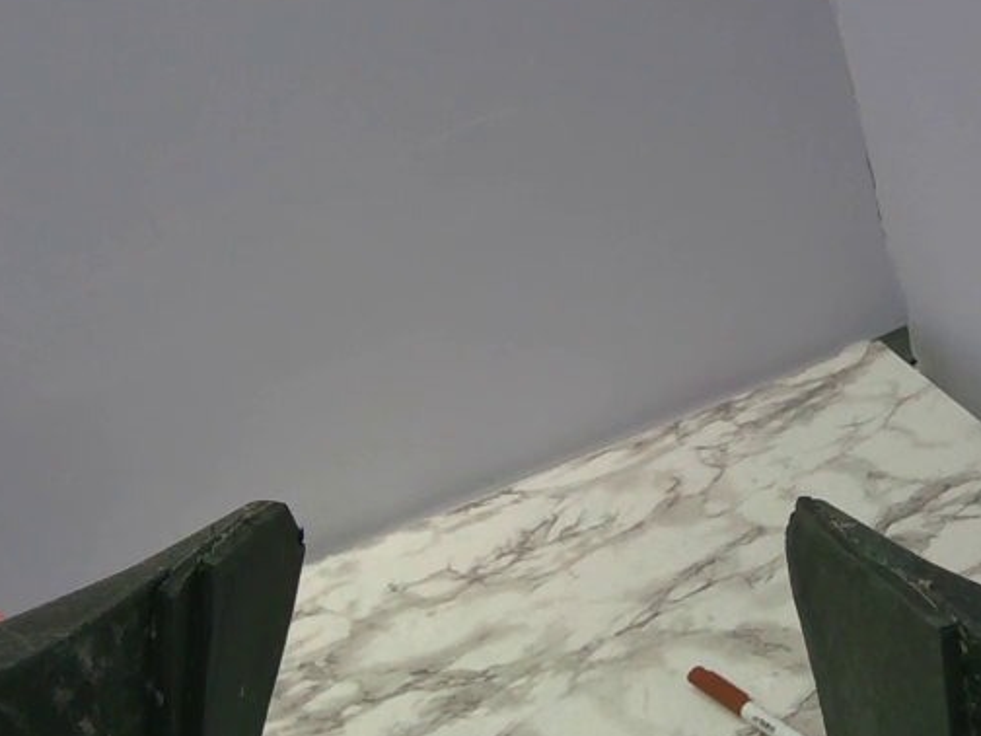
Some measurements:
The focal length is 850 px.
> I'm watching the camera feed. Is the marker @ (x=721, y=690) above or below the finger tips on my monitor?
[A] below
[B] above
[A] below
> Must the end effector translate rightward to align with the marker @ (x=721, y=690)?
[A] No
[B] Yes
[B] Yes
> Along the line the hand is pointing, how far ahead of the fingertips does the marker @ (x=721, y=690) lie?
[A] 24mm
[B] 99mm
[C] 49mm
[B] 99mm
